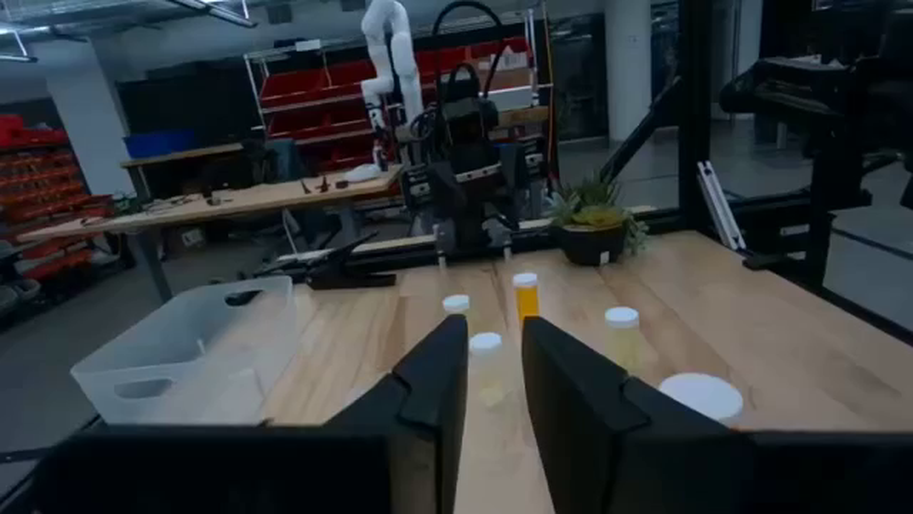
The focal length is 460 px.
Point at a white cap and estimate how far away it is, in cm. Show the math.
Pixel: (695, 390)
Endpoints: (673, 377), (740, 410)
Apparent size = sqrt((740 - 673)**2 + (410 - 377)**2) = 75 px
Physical size ~ 4.2 cm
Depth = focal length * physical size / apparent size = 460 * 4.2 / 75 = 25.8 cm
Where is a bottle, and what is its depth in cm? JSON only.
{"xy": [622, 319], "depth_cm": 38.8}
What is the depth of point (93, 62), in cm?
413.5
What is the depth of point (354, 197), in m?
2.132
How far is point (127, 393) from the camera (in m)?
0.399
